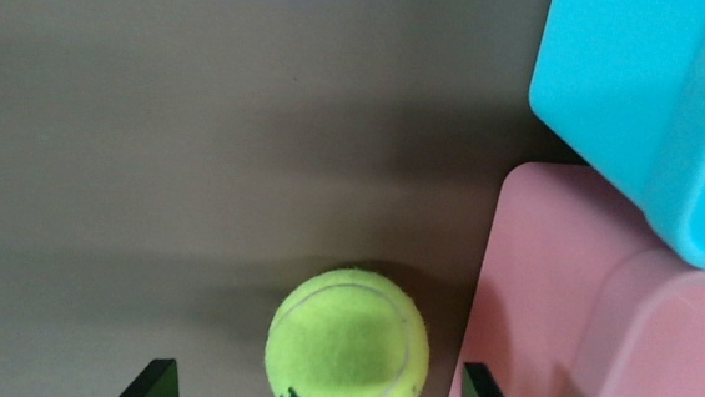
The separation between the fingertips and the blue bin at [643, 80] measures 13.0 cm.
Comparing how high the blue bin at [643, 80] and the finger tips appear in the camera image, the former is higher.
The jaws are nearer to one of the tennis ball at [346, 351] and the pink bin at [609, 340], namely the tennis ball.
